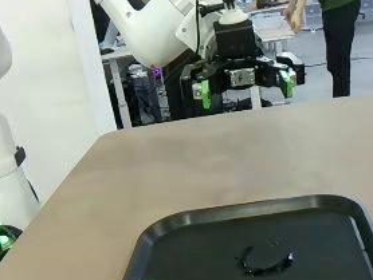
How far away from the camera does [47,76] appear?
1912 mm

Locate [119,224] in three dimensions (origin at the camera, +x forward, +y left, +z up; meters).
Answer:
(0.621, 0.087, -0.108)

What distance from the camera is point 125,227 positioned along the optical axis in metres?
0.61

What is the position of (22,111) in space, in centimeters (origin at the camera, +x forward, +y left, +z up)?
(196.5, 68.7, 11.4)

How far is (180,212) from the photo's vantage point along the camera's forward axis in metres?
0.57

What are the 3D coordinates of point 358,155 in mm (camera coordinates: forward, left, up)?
(654, -240, -23)

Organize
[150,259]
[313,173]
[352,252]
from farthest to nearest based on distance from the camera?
[313,173] → [150,259] → [352,252]

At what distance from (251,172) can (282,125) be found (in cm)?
19.1

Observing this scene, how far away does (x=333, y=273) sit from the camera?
421 millimetres

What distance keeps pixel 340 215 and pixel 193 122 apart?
51.3 cm

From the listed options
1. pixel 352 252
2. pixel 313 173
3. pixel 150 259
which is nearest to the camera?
pixel 352 252

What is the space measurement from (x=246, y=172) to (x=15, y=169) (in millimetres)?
457

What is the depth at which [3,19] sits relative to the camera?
182.9 cm

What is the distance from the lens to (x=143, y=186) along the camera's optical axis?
722 mm

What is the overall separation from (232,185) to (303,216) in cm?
14.7

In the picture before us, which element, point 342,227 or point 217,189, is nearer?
point 342,227

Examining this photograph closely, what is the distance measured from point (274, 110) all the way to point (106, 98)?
1307 mm

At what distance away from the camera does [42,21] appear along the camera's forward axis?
72.12 inches

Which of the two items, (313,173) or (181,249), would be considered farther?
(313,173)

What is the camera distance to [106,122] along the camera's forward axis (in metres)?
2.12

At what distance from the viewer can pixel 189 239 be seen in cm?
54.3

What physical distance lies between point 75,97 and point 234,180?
1383mm
